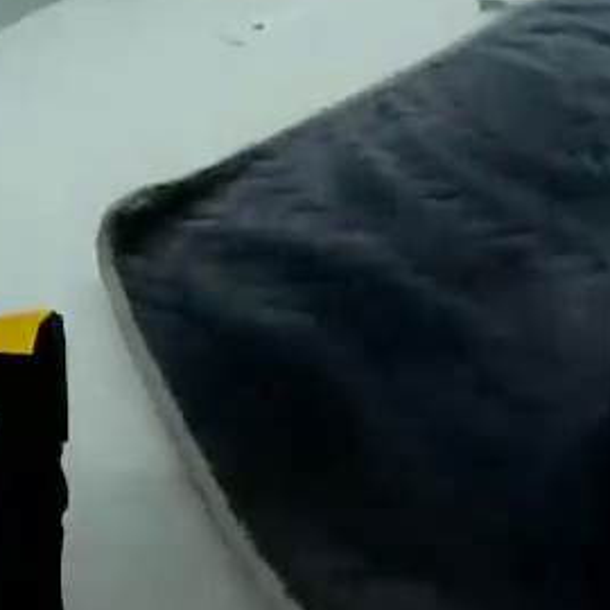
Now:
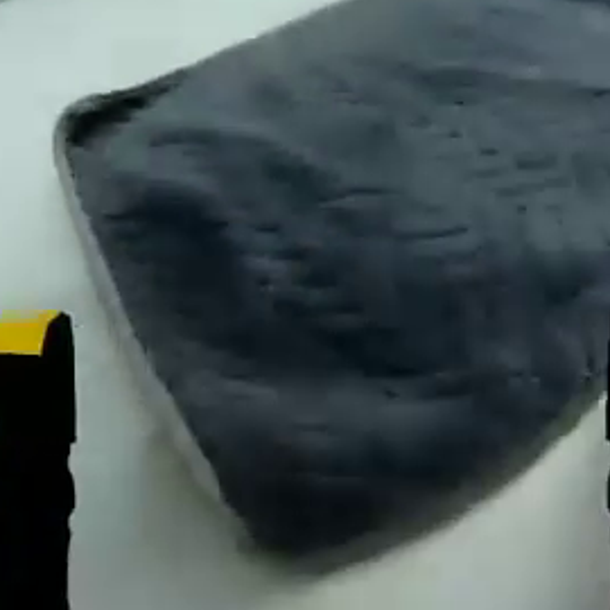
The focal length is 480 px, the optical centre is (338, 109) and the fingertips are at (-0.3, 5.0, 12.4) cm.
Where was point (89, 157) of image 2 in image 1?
[144, 267]
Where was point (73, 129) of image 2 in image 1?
[123, 234]
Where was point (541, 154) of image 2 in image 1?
out of view
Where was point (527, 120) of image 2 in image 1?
out of view
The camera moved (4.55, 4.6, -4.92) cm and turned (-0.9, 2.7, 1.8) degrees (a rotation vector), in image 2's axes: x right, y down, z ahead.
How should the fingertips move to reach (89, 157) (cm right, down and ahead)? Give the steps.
Same point in image 1: (144, 267)
Lens distortion: too large to triangulate
Depth by eye: about 25.1 cm
Right of the camera: about -14.5 cm
Down from the camera: about 2.8 cm
From the fingertips = (right, down, depth) - fingertips = (-14.5, 2.8, 25.1) - (-0.3, 5.0, 12.4) = (-14.2, -2.2, 12.7) cm
Between the fingers? no
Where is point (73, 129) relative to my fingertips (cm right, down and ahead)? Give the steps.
Same point in image 1: (123, 234)
Lens distortion: too large to triangulate
Depth by eye: about 26.1 cm
Right of the camera: about -16.2 cm
Down from the camera: about 1.3 cm
From the fingertips = (right, down, depth) - fingertips = (-16.2, 1.3, 26.1) - (-0.3, 5.0, 12.4) = (-15.9, -3.7, 13.7) cm
Between the fingers? no
